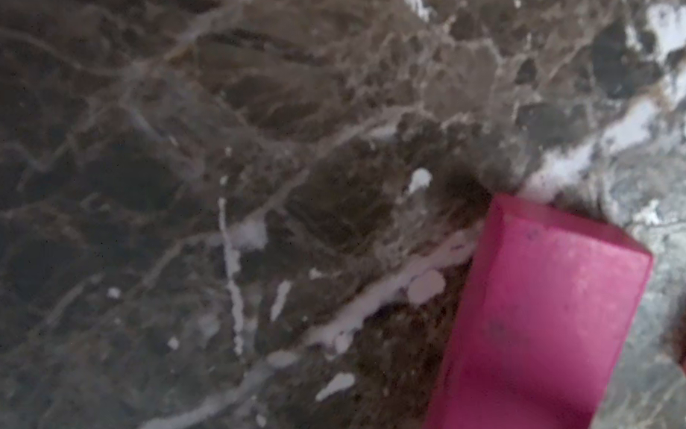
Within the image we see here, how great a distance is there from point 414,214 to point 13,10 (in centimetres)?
7.5

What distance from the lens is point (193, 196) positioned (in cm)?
10.4

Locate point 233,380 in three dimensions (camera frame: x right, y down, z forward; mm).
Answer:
(-21, 32, 113)

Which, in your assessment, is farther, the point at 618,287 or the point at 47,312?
the point at 47,312

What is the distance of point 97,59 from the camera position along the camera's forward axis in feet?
0.326

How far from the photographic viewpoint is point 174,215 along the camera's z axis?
10.5 cm

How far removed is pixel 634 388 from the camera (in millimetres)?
102

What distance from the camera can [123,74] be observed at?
99 millimetres

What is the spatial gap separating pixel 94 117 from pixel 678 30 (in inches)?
4.25

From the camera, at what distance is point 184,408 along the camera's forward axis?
0.116 m

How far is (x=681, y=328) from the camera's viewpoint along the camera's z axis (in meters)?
0.096

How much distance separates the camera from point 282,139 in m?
0.098

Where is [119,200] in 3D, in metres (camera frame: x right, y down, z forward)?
(-0.039, -0.003, 0.106)

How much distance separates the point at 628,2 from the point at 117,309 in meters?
0.112

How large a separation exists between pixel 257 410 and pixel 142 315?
0.029m

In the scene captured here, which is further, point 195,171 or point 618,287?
point 195,171

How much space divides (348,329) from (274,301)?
1.6 cm

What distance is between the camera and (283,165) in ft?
0.326

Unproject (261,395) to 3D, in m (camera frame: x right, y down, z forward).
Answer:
(-0.015, 0.035, 0.113)

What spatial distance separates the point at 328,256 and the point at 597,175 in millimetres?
55

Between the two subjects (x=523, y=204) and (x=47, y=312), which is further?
(x=47, y=312)
